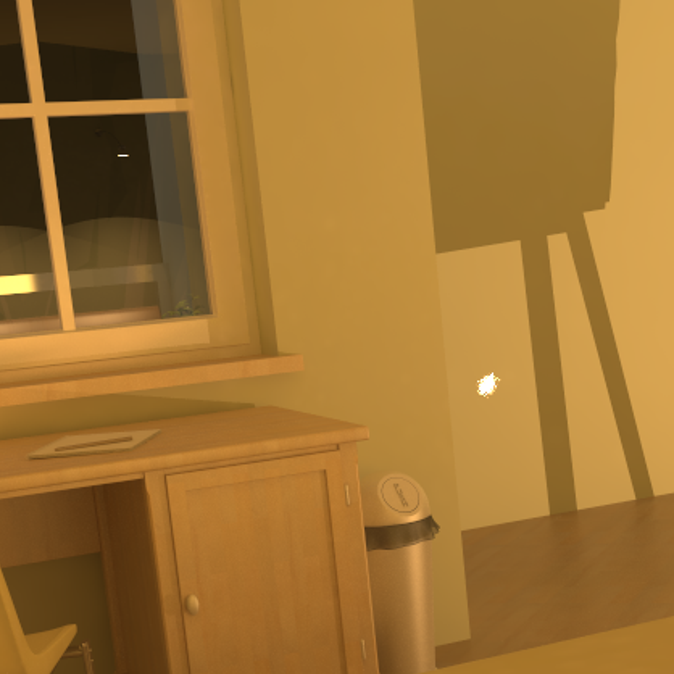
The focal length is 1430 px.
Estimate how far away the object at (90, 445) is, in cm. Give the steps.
Endpoints: (56, 452), (133, 440)
Physical size ≈ 16.5 cm
Apparent size = √((133 − 56)² + (452 − 440)²) = 78 px
Distance from the camera = focal length × physical size / apparent size = 1430 × 16.5 / 78 = 302.5 cm
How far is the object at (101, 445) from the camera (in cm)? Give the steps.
Endpoints: (35, 450), (149, 439)
Physical size ≈ 24.5 cm
Apparent size = √((149 − 35)² + (450 − 439)²) = 115 px
Distance from the camera = focal length × physical size / apparent size = 1430 × 24.5 / 115 = 304.7 cm
